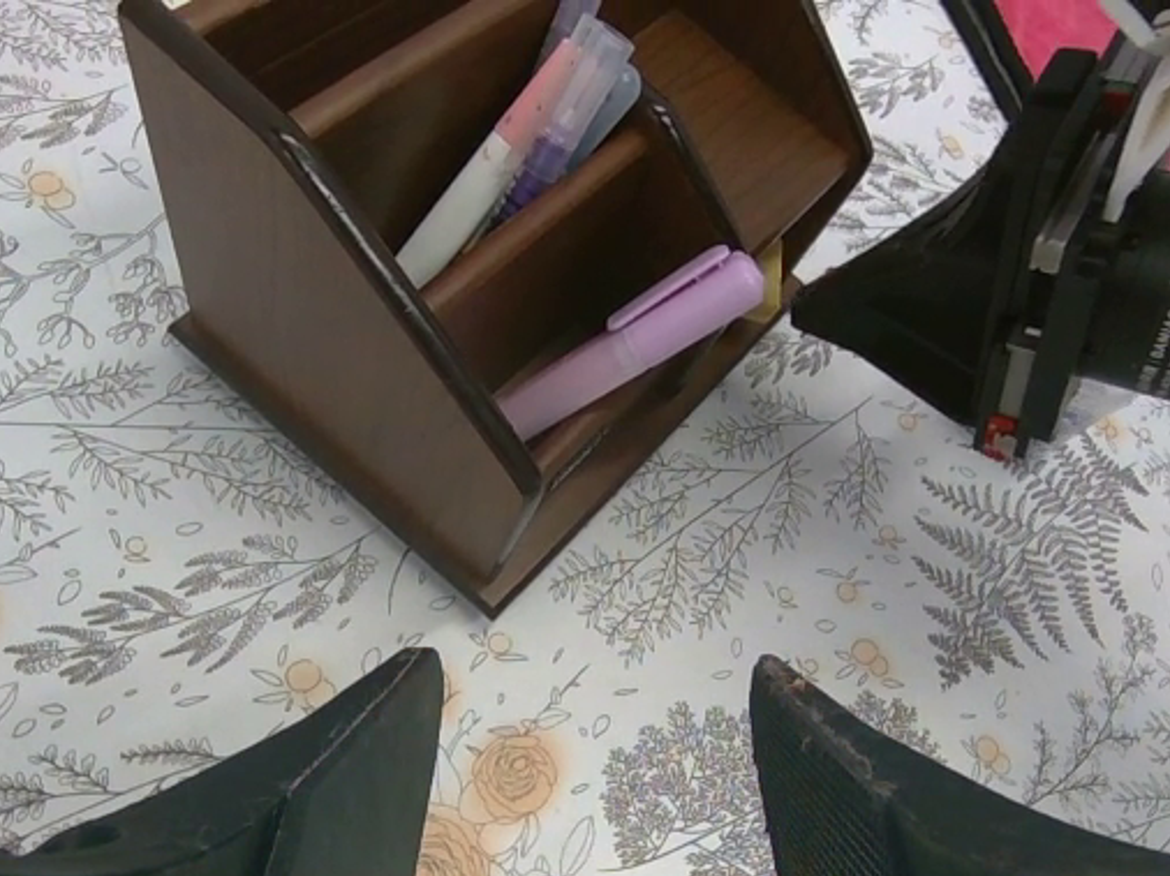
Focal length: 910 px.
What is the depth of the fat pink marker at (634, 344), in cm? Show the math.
True span ~ 1.9 cm
Edge pixels: (615, 314), (649, 369)
Span in pixels = sqrt((649 - 615)**2 + (369 - 314)**2) = 65 px
Depth = focal length * true span / span in pixels = 910 * 1.9 / 65 = 26.6 cm
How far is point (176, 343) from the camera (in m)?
0.313
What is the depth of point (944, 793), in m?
0.088
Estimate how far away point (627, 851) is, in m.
0.295
